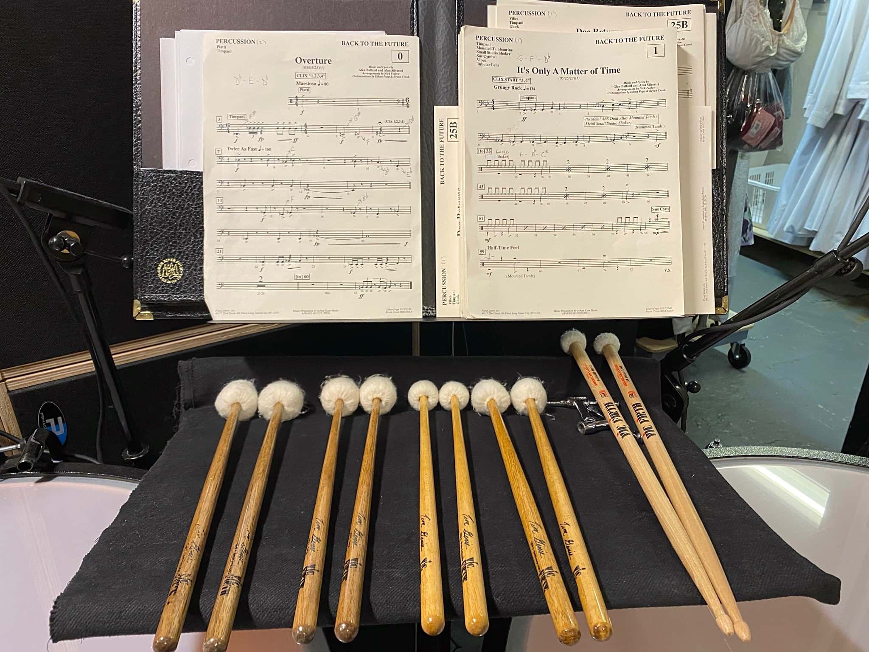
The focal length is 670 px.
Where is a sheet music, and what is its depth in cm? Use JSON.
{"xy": [571, 175], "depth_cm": 69.3}
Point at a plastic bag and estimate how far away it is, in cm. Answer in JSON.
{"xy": [753, 111], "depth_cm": 138.4}
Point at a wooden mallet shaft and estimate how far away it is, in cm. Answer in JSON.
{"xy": [675, 490], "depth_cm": 63.2}
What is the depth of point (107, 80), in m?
0.921
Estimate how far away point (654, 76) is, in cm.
69.4
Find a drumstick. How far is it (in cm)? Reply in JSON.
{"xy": [647, 478], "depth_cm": 64.0}
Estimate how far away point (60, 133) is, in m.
0.911
